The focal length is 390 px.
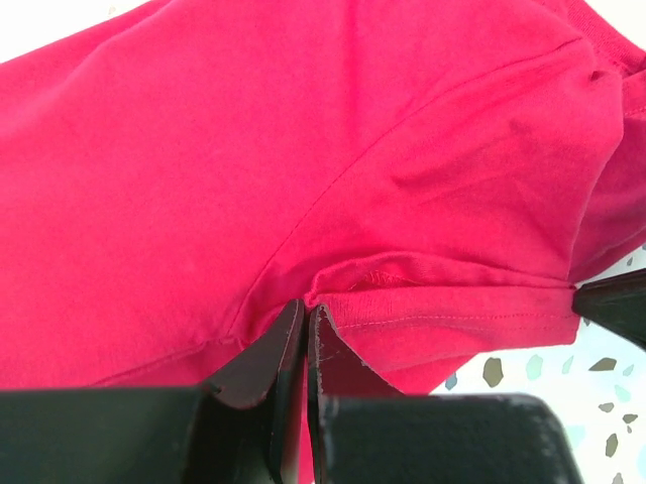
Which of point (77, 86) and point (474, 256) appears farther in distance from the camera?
point (474, 256)

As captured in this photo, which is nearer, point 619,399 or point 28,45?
point 28,45

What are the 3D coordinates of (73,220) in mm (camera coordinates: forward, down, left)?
(155, -10, 102)

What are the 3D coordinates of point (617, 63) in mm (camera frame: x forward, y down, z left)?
(207, -97, -153)

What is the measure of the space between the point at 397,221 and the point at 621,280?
0.10 metres

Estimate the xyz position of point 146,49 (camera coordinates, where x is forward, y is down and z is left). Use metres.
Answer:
(0.157, -0.079, 0.073)

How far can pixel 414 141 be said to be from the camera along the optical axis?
16.3 cm

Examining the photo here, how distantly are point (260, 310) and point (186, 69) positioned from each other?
0.341ft

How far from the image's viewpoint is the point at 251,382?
0.08 metres

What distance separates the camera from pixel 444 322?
0.17m

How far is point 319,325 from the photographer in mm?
114

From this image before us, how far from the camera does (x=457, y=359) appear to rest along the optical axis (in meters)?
0.19

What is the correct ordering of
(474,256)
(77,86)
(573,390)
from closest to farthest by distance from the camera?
(77,86) → (474,256) → (573,390)

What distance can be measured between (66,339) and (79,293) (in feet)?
0.06

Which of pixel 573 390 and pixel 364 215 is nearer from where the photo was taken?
pixel 364 215

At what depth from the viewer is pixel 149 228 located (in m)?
0.16

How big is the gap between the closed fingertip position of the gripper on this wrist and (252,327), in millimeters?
31

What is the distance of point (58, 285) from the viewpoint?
0.16m

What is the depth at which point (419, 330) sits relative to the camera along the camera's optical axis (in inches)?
6.86

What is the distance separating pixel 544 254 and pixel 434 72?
0.10m

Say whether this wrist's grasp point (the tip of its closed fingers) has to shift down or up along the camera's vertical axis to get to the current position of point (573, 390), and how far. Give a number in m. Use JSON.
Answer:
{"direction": "down", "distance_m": 0.057}

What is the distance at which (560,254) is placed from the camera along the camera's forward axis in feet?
0.62

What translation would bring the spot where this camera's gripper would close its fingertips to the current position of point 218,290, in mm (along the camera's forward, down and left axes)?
(13, -6, 37)

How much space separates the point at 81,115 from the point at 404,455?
17.4cm

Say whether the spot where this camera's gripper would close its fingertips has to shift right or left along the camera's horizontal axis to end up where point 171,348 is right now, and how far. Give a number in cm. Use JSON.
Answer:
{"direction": "left", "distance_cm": 5.7}

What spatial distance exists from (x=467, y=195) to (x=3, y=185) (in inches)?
7.48

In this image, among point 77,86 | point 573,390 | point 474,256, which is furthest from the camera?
point 573,390
